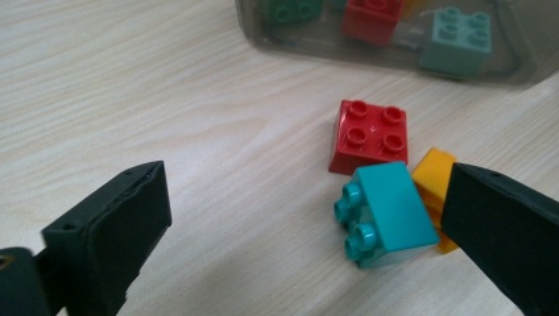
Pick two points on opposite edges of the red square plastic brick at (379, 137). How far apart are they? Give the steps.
Actual size ≈ 3.2 cm
Endpoints: (335, 137), (406, 137)
Size in pixels = 406 − 335 = 71 px
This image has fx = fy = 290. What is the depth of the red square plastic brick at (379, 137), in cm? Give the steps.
Depth = focal length × actual size ÷ size in pixels = 290 × 3.2 ÷ 71 = 13.1 cm
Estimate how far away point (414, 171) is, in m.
0.108
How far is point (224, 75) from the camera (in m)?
0.176
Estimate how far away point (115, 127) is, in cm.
15.3
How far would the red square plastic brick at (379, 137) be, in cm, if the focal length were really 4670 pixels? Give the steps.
Depth = focal length × actual size ÷ size in pixels = 4670 × 3.2 ÷ 71 = 210.5 cm
